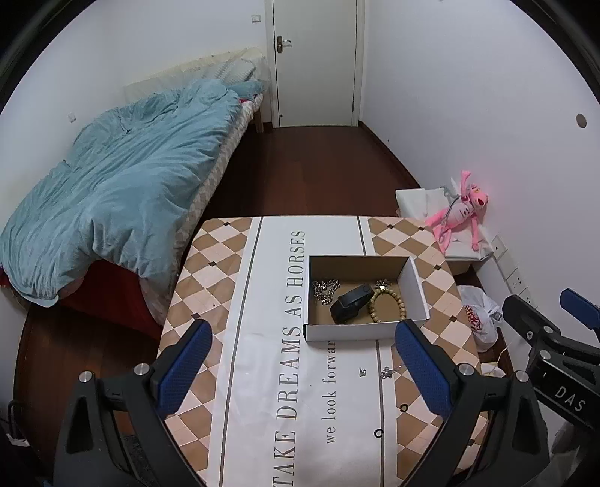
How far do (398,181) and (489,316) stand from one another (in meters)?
1.15

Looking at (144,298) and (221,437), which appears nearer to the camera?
(221,437)

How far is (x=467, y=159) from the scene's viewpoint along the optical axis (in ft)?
2.62

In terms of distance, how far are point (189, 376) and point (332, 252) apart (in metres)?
0.41

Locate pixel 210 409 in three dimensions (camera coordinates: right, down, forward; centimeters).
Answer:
(-13.7, 23.3, 26.8)

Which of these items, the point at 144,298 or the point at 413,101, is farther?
the point at 413,101

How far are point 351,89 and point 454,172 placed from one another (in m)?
1.64

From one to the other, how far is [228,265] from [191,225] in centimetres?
22.8

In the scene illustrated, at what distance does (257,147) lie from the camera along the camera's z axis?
6.134 ft

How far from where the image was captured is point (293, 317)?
0.37m

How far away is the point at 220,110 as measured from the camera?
88.7cm

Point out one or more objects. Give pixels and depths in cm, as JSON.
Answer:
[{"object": "bed", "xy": [113, 195], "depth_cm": 37.0}]

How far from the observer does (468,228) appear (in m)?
0.82

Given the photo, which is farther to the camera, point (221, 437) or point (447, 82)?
point (447, 82)

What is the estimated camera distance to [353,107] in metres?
2.06

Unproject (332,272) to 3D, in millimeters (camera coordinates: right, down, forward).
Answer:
(53, 32, 400)

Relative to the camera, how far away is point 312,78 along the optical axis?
179.2 centimetres

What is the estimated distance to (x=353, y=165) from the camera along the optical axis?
1.61 m
